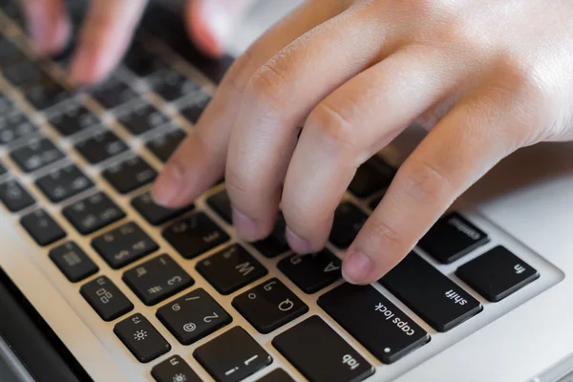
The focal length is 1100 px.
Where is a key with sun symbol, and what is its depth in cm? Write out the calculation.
Location: (141, 338)
Edges: (120, 321), (161, 354)
Size in pixels = sqrt((161 - 120)^2 + (354 - 321)^2) = 53 px
Physical size: about 1.3 cm
Depth = focal length * physical size / size in pixels = 1100 * 1.3 / 53 = 27.0 cm
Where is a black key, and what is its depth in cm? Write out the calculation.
Location: (373, 321)
Edges: (328, 292), (416, 348)
Size in pixels = sqrt((416 - 328)^2 + (348 - 292)^2) = 104 px
Physical size: about 2.6 cm
Depth = focal length * physical size / size in pixels = 1100 * 2.6 / 104 = 27.5 cm
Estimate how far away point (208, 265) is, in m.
0.296
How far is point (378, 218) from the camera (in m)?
0.280
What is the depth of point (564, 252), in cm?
29.3
